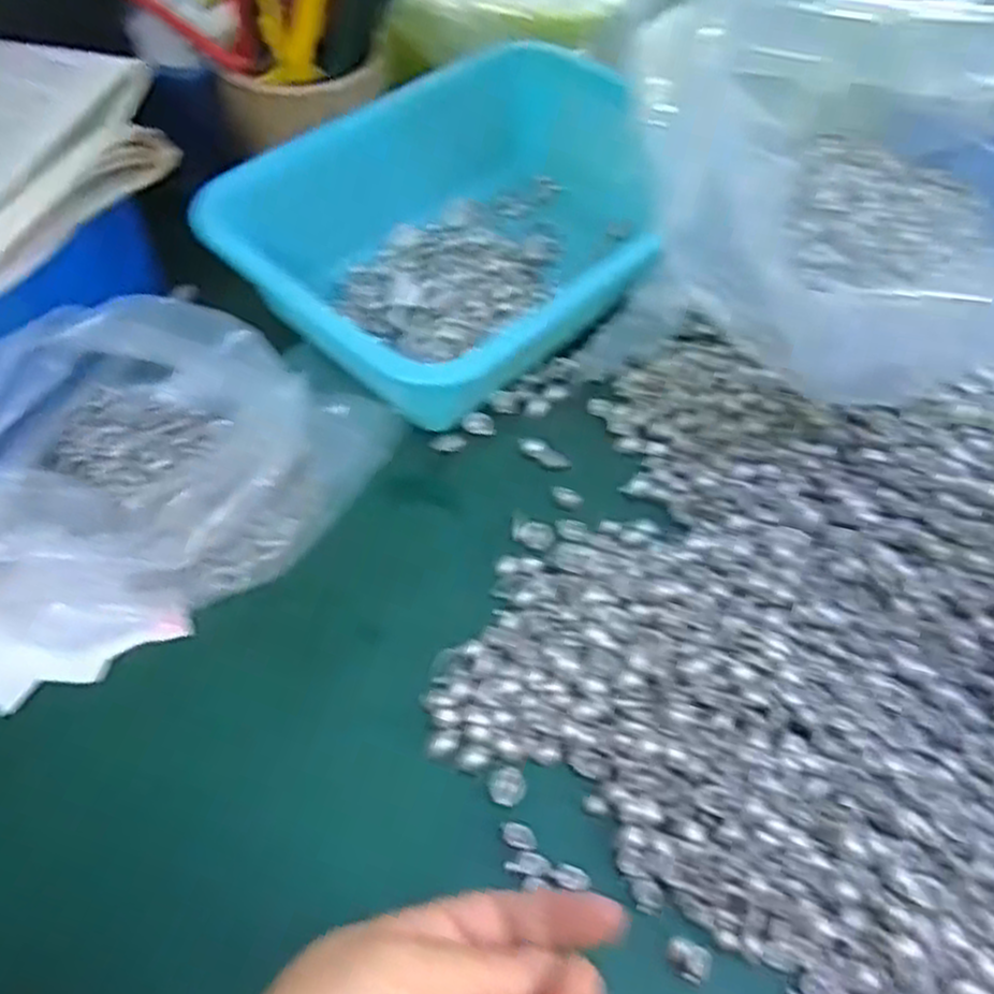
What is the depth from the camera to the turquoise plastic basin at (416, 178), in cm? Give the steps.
Edges: (244, 278), (628, 86)
Real size across the view ~ 24.6 cm
Apparent size = sqrt((628 - 244)**2 + (278 - 86)**2) = 429 px
Focal length ~ 850 px
Depth = focal length * real size / apparent size = 850 * 24.6 / 429 = 48.7 cm
